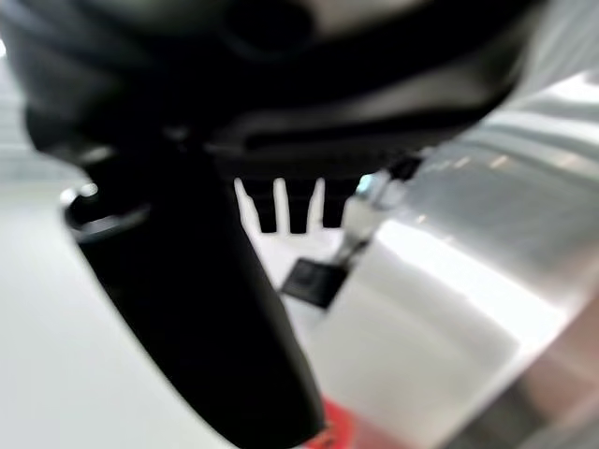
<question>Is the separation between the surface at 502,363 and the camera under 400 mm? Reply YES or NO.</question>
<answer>YES.</answer>
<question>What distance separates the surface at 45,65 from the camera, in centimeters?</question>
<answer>4.7 cm.</answer>
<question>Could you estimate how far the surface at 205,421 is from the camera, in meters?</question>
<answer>0.063 m.</answer>
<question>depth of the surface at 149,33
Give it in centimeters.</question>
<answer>4.3 cm.</answer>
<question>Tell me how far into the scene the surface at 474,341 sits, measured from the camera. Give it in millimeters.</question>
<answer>274 mm.</answer>
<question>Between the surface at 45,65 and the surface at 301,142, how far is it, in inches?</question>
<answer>1.8 in.</answer>
